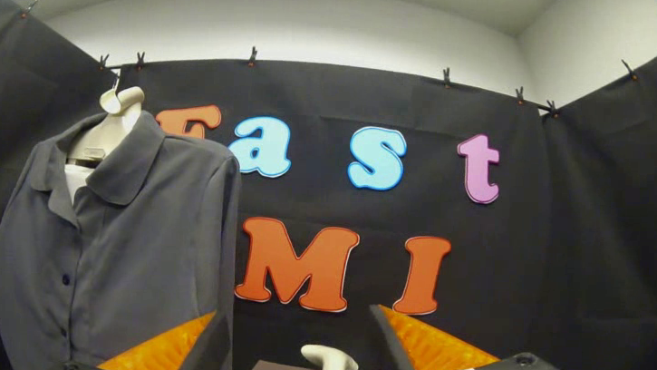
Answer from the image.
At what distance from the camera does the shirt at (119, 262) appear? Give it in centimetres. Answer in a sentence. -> It's 28.0 centimetres away.
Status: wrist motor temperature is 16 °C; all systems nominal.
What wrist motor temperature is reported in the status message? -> 16 °C
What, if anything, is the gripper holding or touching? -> The gripper does not appear to be holding anything.
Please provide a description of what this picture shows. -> A grey, collared, button-up shirt hangs on a pale hanger at the left, in front of a black curtain bearing colourful letters, with two orange gripper fingers visible at the bottom.
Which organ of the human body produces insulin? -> The pancreas
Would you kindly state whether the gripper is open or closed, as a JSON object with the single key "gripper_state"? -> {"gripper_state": "open"}
